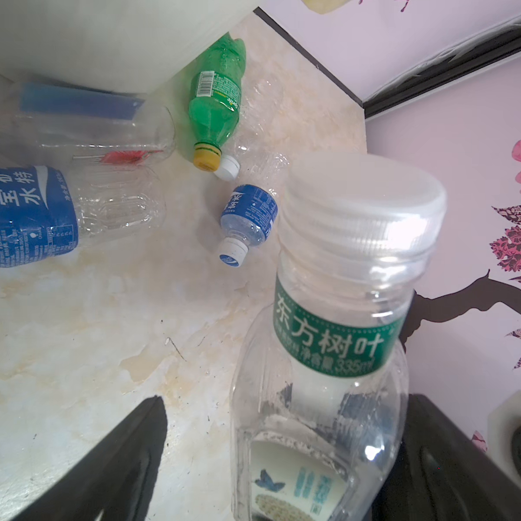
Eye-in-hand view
Q1. Going sideways, which direction moves the gripper toward the green bottle: right or left?
A1. left

Q2. down or up in the image to bring the gripper closer to the green bottle?
A2. up

Q3. Would the gripper's fingertips be past the green bottle after a 100 mm push forward?
A3. no

